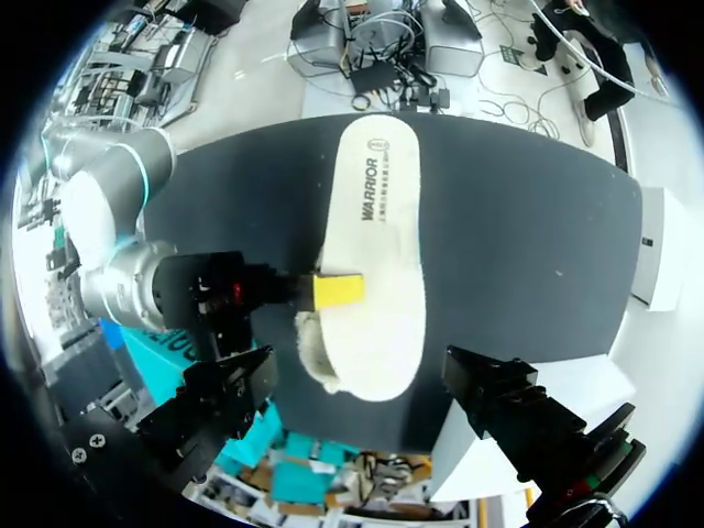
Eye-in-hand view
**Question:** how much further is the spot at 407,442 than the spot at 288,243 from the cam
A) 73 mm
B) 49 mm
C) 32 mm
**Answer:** A

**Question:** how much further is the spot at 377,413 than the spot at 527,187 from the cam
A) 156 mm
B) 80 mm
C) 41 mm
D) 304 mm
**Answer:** A

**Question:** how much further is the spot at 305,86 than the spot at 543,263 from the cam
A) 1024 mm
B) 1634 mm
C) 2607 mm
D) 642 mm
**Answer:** D

